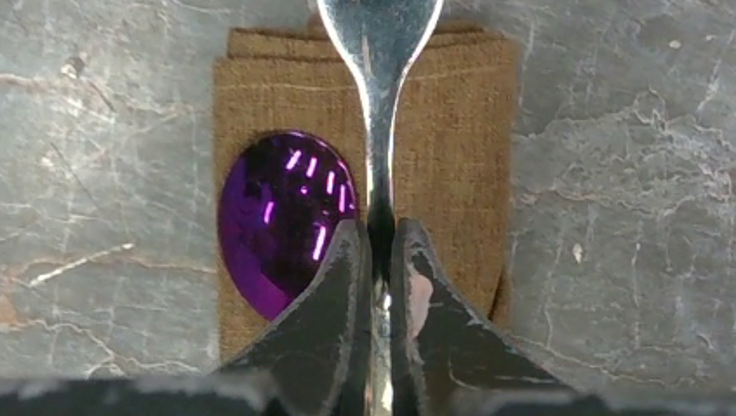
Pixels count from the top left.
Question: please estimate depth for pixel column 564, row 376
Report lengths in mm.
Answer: Approx. 250 millimetres.

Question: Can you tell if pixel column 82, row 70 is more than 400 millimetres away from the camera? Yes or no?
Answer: No.

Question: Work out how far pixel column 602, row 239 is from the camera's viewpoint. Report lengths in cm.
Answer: Approx. 24.4 centimetres.

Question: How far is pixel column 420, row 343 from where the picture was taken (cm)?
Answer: Approx. 8.9 centimetres.

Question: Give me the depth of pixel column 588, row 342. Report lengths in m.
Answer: Approx. 0.249 metres.

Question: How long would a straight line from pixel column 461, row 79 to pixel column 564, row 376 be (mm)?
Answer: Approx. 109 millimetres.

